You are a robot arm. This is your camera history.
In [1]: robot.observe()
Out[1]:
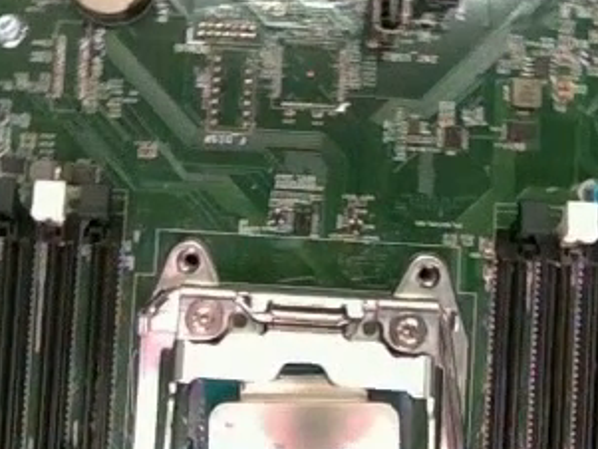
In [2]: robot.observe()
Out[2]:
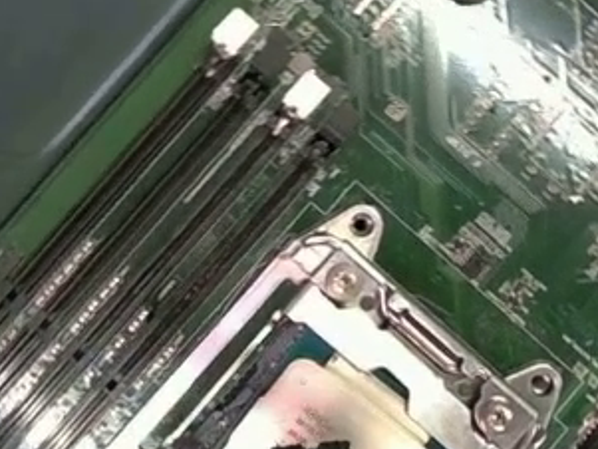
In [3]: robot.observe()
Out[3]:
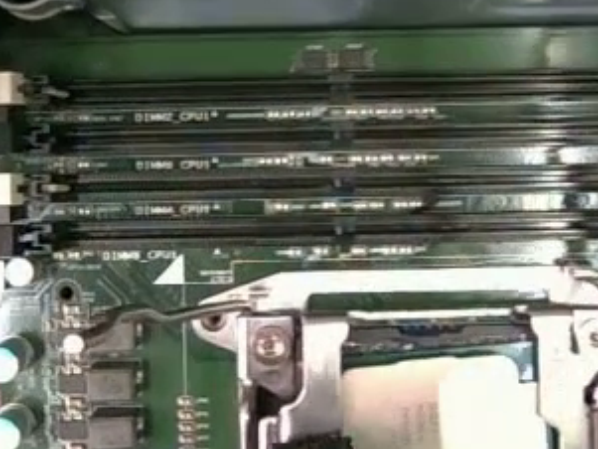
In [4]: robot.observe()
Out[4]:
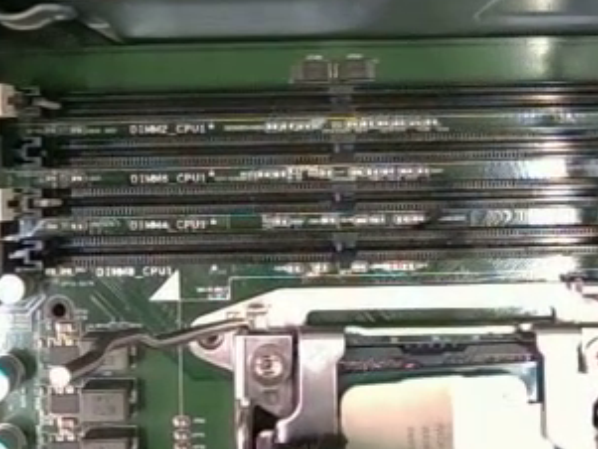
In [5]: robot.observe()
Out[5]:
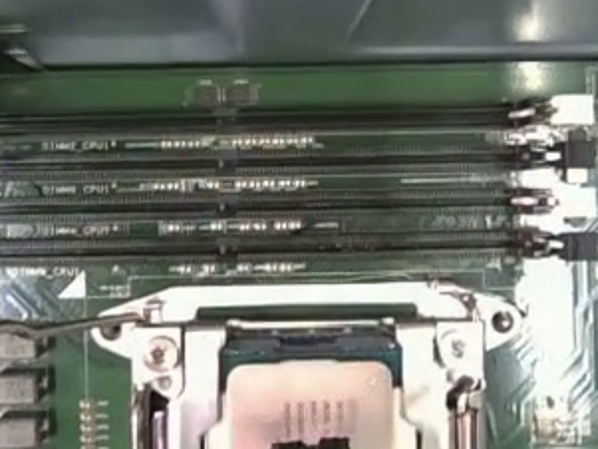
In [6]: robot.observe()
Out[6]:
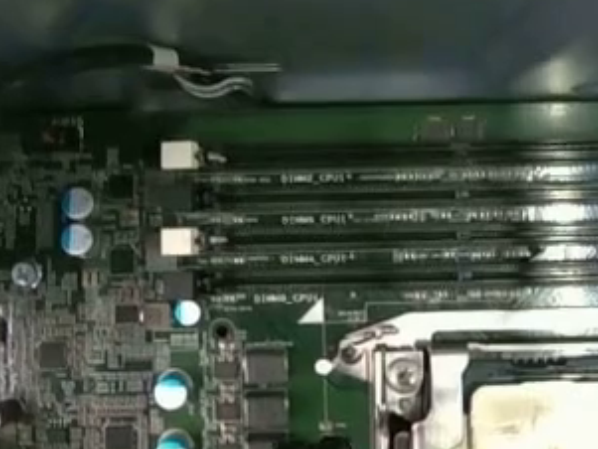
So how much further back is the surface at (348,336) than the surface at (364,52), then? ~4.5cm
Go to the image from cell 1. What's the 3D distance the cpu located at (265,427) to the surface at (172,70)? ~8.5cm
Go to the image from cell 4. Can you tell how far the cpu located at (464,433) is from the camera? ~16.7cm
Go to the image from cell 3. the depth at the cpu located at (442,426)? ~17.4cm
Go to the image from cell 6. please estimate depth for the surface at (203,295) ~20.1cm
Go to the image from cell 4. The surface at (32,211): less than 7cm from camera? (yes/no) no
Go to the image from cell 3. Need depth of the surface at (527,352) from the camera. ~17.2cm
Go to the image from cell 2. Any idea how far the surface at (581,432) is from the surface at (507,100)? ~8.0cm
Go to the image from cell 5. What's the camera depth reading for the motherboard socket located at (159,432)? ~18.8cm
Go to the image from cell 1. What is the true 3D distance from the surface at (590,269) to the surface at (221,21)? ~10.4cm
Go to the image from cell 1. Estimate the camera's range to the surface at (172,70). ~18.5cm
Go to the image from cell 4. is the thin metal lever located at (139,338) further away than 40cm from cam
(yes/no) no
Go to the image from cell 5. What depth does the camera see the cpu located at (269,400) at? ~18.7cm
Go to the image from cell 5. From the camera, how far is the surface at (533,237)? ~18.8cm
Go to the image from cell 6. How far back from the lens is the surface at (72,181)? ~20.1cm
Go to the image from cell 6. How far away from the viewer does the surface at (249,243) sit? ~20.1cm
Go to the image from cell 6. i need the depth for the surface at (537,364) ~20.1cm
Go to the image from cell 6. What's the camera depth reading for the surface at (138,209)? ~20.2cm
